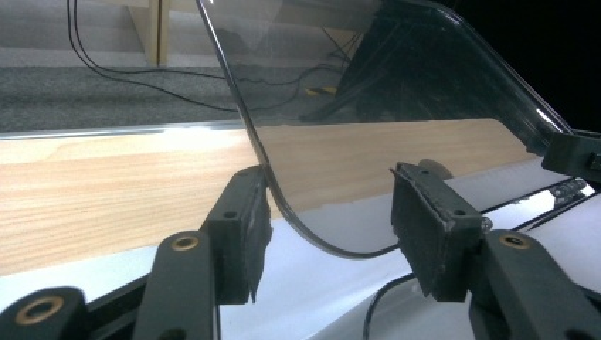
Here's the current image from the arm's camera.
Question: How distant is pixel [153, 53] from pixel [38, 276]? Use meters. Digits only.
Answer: 1.294

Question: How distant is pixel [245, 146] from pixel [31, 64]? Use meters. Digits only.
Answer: 1.237

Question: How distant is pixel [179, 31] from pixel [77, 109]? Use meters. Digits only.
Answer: 0.673

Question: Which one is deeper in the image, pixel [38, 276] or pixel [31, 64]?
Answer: pixel [31, 64]

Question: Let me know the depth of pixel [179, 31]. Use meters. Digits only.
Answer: 1.465

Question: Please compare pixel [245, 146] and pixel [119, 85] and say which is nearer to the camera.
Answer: pixel [245, 146]

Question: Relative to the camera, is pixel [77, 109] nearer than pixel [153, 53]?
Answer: yes

